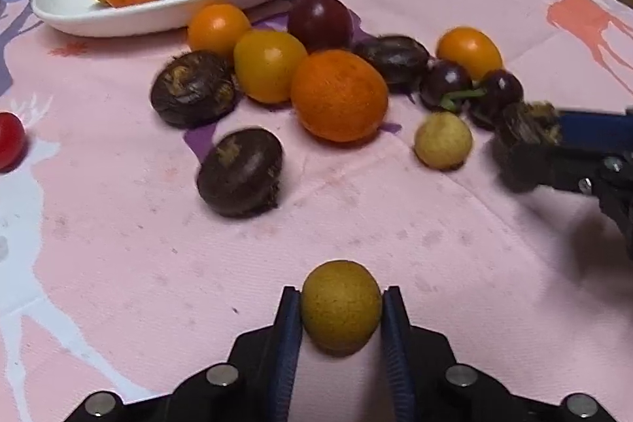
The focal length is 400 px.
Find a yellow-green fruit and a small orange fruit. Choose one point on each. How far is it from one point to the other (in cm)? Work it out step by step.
Yellow-green fruit: pixel (339, 291), depth: about 10.8 cm
Small orange fruit: pixel (339, 96), depth: about 16.2 cm
Offset in the image plane: about 6.8 cm
Depth offset = 16.2 - 10.8 = 5.4 cm
Straight-line distance = sqrt(offset in the image plane^2 + depth offset^2) = sqrt(6.8^2 + 5.4^2) = 8.7 cm
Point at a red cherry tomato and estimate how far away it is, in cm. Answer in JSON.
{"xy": [2, 137], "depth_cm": 15.3}
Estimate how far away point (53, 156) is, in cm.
17.0
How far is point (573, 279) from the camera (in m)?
0.14
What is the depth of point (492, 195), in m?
0.17
